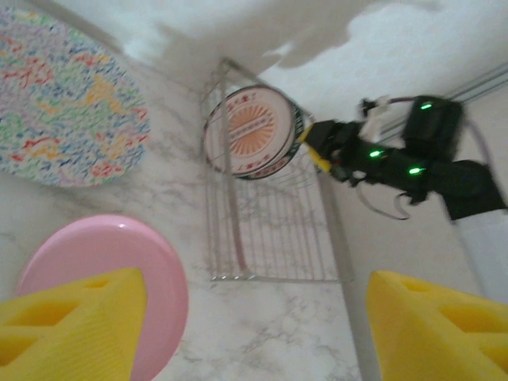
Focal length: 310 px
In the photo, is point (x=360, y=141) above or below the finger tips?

Point (x=360, y=141) appears above the finger tips in the photo.

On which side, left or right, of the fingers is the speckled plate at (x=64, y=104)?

My answer: left.

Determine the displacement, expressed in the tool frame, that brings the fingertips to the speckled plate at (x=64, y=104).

The gripper should go 25.8 centimetres left, 3.1 centimetres down and 33.9 centimetres forward.

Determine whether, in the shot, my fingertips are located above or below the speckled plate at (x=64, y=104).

The fingertips appear below the speckled plate at (x=64, y=104) in the shot.

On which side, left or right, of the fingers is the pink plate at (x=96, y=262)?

My answer: left.

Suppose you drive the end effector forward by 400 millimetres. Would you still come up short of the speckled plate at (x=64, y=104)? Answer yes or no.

No

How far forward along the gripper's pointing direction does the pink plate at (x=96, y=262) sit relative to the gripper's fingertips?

Something like 20.1 centimetres.

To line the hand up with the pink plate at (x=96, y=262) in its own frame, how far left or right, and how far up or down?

The in-plane displacement from the gripper axis to the pink plate at (x=96, y=262) amounts to 18.9 centimetres left and 18.1 centimetres down.

